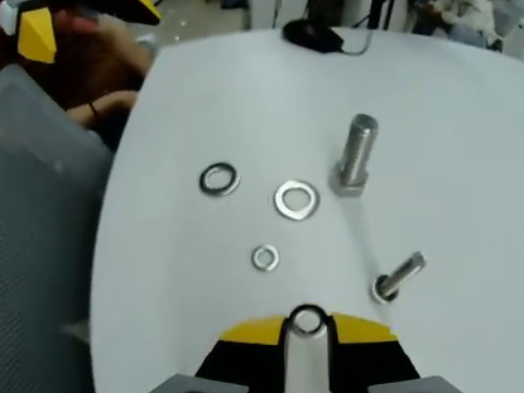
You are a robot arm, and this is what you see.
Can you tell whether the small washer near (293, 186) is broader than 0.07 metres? no
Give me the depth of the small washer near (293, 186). 0.222 metres
